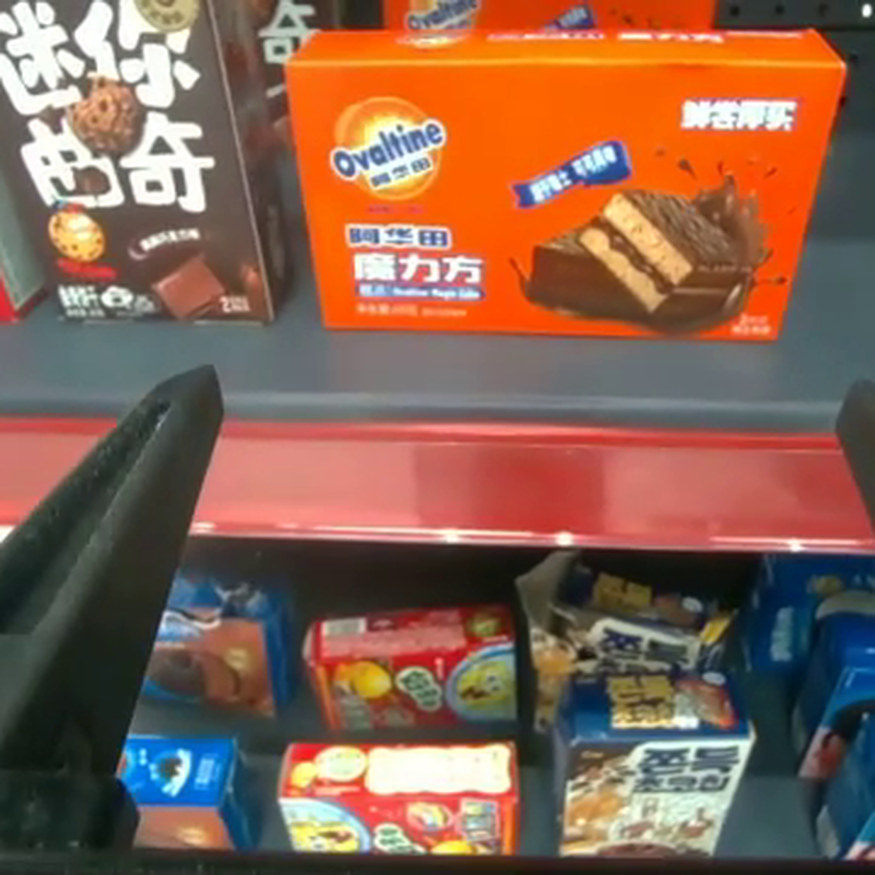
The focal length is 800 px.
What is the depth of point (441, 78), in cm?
25.0
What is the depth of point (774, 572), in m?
0.596
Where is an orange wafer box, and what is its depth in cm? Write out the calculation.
Pixel: (560, 173)
Edges: (302, 185), (815, 185)
Apparent span = 815 - 302 = 513 px
Physical span: about 17.1 cm
Depth = focal length * physical span / apparent span = 800 * 17.1 / 513 = 26.7 cm
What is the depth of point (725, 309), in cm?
28.4
